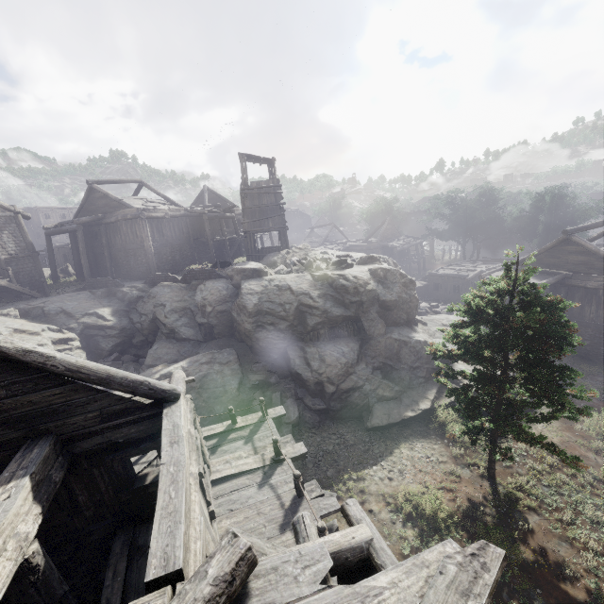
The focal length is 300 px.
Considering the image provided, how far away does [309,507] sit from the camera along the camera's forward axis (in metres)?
7.46

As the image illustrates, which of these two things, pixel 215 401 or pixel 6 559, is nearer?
pixel 6 559

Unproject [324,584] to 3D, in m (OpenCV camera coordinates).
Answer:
(0.25, 3.21, 3.43)

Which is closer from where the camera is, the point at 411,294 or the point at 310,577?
the point at 310,577

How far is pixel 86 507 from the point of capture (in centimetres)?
712

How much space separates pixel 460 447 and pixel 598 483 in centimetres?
437

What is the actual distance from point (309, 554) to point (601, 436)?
15.8 meters

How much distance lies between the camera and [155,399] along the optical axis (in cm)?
677

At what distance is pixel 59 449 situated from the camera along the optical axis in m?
6.24

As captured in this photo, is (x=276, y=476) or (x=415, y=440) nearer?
(x=276, y=476)

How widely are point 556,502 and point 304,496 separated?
8.89 meters

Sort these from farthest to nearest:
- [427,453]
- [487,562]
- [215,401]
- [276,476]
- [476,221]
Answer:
[476,221], [215,401], [427,453], [276,476], [487,562]

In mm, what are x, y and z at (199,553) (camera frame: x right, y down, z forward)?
(-1421, 3491, 4191)

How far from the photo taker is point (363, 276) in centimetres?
1686

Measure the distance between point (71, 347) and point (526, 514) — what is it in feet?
76.8

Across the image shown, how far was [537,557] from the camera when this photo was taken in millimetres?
8555

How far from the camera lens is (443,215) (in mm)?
46062

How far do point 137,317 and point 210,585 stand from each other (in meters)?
21.6

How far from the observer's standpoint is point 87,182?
993 inches

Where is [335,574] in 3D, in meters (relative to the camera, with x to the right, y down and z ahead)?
(0.41, 3.35, 3.71)

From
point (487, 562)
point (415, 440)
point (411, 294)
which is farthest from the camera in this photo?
point (411, 294)

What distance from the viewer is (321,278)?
17875mm

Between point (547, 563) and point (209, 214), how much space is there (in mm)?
29747
